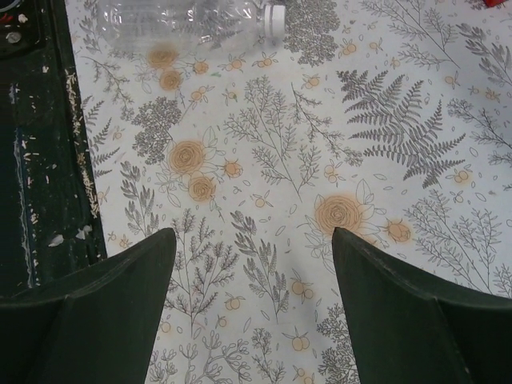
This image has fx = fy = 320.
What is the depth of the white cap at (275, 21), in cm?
33.6
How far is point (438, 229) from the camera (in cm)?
28.5
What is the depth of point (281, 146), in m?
0.330
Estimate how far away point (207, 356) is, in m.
0.281
